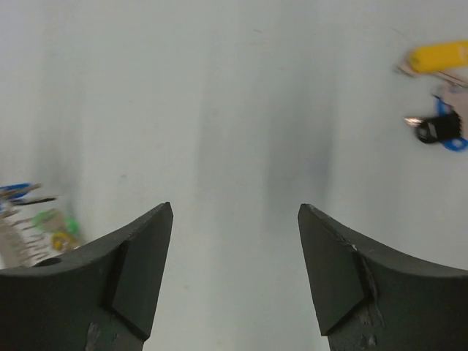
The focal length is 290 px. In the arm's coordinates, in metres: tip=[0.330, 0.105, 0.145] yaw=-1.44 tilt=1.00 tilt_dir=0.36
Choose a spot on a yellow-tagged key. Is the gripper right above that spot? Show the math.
Yellow-tagged key: pixel (447, 55)
Where the gripper would land: (282, 204)
Offset right in the image ≈ 0.137 m
Offset up in the image ≈ 0.118 m
Image right, in the arm's axes = (cos(yaw), sin(yaw)) = (cos(-1.44), sin(-1.44)) = (0.130, -0.991)
Image up, in the arm's axes = (-sin(yaw), cos(yaw)) = (0.991, 0.130)
Move = offset right · image right + offset up · image up = 0.137 · (0.130, -0.991) + 0.118 · (0.991, 0.130) = (0.135, -0.120) m
Target = tip + move = (0.330, 0.105) + (0.135, -0.120) = (0.465, -0.015) m
Length of the move = √(0.135² + (-0.120)²) = 0.181 m
Lined up (within 0.02 m)? 0.181 ≥ 0.02, so no
